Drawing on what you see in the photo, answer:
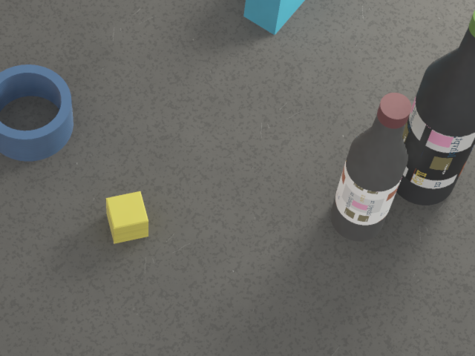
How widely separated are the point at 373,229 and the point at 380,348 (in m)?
0.13

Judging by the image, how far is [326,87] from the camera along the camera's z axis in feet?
4.66

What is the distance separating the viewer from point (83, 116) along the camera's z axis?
137.7 centimetres

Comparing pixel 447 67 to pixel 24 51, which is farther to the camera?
pixel 24 51

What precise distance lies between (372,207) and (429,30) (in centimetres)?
31.9

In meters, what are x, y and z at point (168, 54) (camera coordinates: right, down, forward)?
(-0.082, -0.147, 1.428)

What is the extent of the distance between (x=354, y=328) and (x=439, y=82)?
10.99 inches

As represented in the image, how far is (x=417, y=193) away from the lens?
4.371 ft

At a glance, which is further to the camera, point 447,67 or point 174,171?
point 174,171

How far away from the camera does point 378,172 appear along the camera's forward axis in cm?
119.7

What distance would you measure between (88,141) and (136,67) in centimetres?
11.4

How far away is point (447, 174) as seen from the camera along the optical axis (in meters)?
1.29

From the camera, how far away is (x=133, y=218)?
127.6cm

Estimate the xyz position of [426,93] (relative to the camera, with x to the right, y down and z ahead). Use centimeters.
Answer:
(18.8, -8.5, 120.0)

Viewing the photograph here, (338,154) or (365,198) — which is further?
(338,154)

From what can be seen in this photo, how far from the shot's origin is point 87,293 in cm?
127.2

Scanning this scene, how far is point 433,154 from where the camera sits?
4.129 ft

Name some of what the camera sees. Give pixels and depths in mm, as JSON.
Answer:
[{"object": "bottle", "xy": [372, 172], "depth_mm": 1199}]
